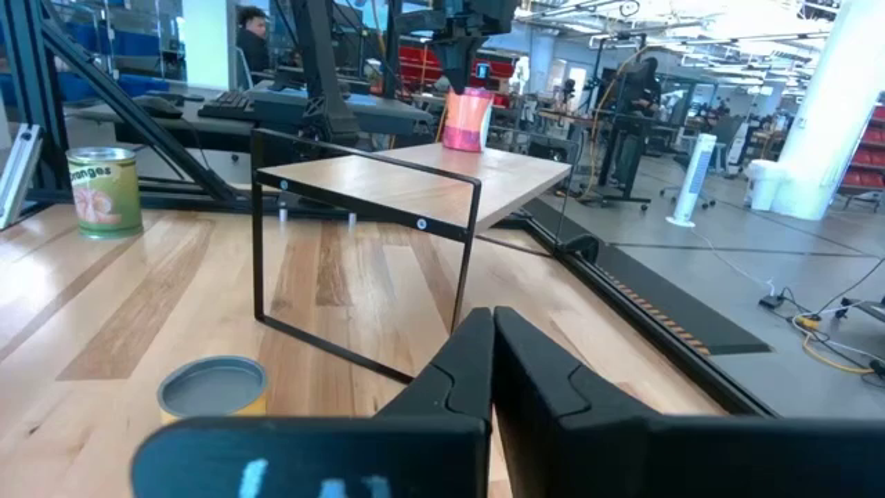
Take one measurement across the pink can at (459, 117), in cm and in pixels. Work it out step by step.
Physical span ≈ 5.2 cm
Edge pixels: (446, 115), (483, 122)
Span in the image = √((483 − 446)² + (122 − 115)²) = 38 px
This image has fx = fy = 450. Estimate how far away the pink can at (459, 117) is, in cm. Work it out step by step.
Depth = focal length × physical span ÷ span in the image = 450 × 5.2 ÷ 38 = 61.6 cm
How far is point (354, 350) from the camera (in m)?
0.408
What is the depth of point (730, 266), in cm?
327.0
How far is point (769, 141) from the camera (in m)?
4.081
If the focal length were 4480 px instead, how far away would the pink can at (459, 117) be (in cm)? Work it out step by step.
Depth = focal length × physical span ÷ span in the image = 4480 × 5.2 ÷ 38 = 613.1 cm
